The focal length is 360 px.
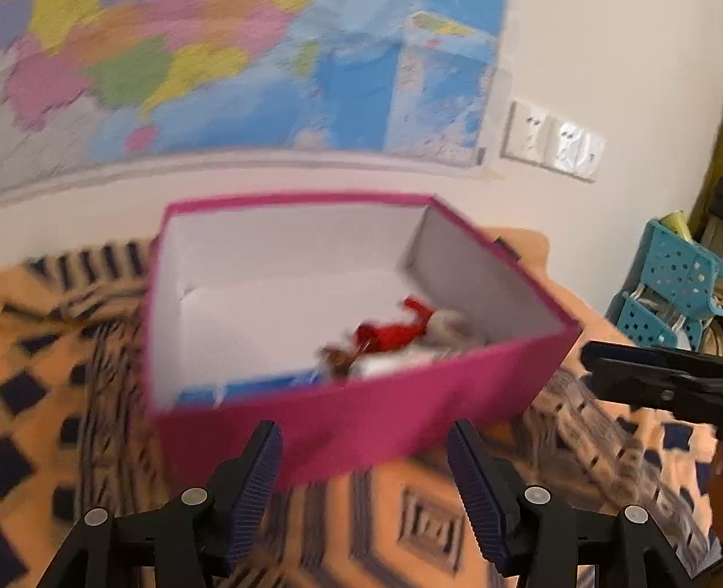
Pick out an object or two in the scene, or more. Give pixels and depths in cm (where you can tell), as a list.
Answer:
- coloured wall map (189, 44)
- pink box (363, 425): 18.6 cm
- orange patterned cloth (410, 517): 20.0 cm

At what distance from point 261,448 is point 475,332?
0.29m

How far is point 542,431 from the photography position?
0.27 metres

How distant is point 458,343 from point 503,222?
295 millimetres

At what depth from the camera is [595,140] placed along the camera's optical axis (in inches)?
18.94

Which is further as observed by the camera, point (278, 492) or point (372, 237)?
point (372, 237)

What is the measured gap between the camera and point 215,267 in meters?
0.35

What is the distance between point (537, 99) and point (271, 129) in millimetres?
367

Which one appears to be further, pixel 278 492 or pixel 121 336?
pixel 121 336

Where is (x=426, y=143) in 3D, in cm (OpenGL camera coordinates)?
(7.9, 18.9, -41.0)

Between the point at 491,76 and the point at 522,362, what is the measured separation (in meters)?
0.37

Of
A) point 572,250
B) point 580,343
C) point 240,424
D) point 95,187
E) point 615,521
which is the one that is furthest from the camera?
point 572,250

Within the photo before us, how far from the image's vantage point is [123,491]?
0.565ft

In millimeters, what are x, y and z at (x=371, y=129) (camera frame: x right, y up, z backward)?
(11, 190, -379)

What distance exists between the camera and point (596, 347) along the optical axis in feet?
0.58

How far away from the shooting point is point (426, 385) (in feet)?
0.61

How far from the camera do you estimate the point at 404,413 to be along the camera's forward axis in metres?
0.20

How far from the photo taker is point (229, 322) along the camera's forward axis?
32.5 cm
